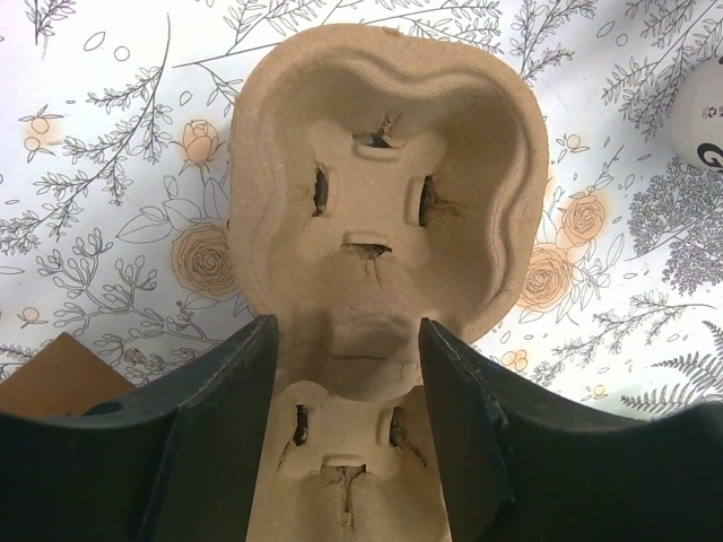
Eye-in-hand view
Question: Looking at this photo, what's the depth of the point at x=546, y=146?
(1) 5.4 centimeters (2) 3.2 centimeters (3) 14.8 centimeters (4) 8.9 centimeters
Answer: (3) 14.8 centimeters

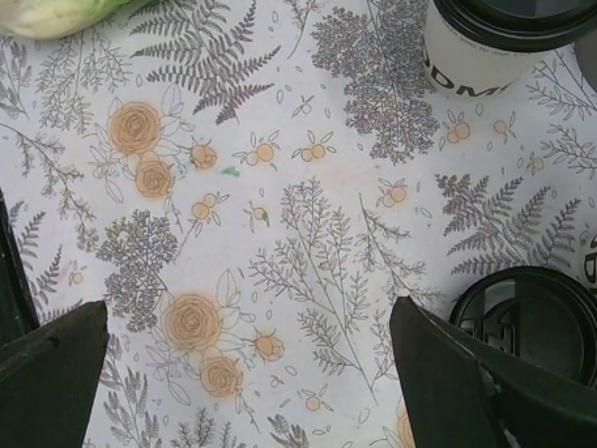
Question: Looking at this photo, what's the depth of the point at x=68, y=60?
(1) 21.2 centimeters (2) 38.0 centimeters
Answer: (2) 38.0 centimeters

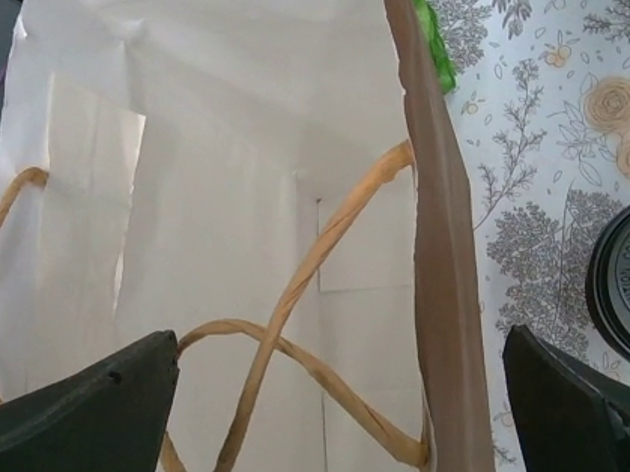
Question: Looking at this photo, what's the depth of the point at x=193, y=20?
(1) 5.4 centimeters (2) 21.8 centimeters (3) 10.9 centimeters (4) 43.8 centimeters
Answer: (2) 21.8 centimeters

